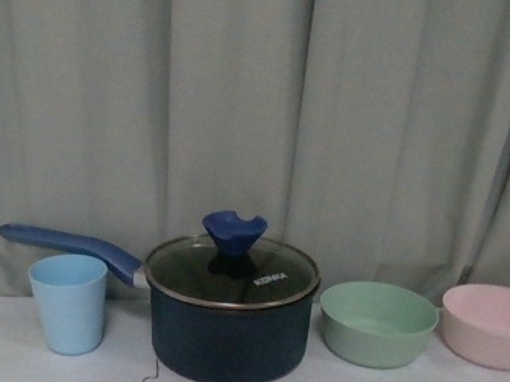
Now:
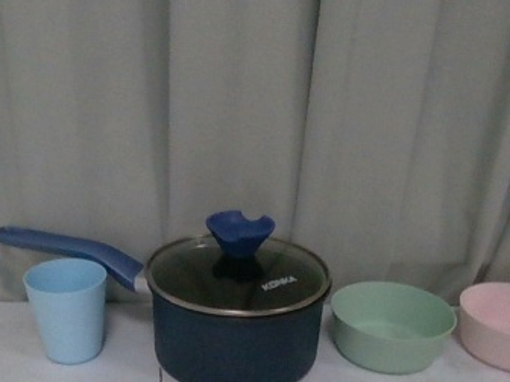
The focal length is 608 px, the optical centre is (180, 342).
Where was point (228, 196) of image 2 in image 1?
[224, 197]
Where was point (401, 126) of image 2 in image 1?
[388, 134]
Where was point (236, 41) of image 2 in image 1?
[232, 52]
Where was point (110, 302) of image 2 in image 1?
[110, 298]
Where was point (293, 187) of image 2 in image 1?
[286, 190]
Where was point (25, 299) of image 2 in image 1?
[28, 293]
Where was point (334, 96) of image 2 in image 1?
[325, 104]
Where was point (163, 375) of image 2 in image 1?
[159, 366]
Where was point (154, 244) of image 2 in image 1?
[152, 242]
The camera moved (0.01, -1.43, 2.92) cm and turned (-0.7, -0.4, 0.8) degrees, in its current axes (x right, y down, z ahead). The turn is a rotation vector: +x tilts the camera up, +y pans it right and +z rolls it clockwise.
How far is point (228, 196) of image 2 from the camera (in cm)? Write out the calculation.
Same point in image 1: (224, 197)
Lens distortion: small
Without the rotation = (224, 197) rotated by (0.7, 0.4, -0.8) degrees = (226, 188)
Disparity in y = 188 - 196 = -8 px, too small to triangulate
Estimated depth ≈ 59.4 cm
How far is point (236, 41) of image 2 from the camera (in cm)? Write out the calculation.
Same point in image 1: (232, 52)
Lens distortion: small
Without the rotation = (232, 52) rotated by (0.7, 0.4, -0.8) degrees = (232, 42)
Disparity in x = 232 - 236 = -4 px, too small to triangulate
Estimated depth ≈ 51.3 cm
